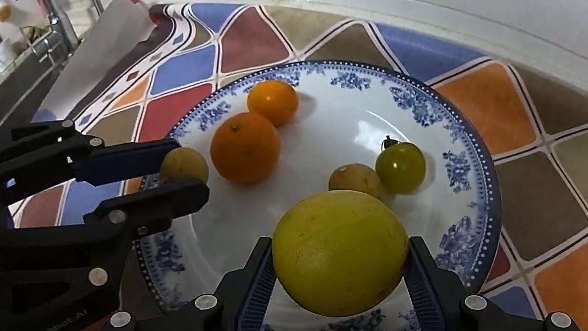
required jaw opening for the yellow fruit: 4.8 cm
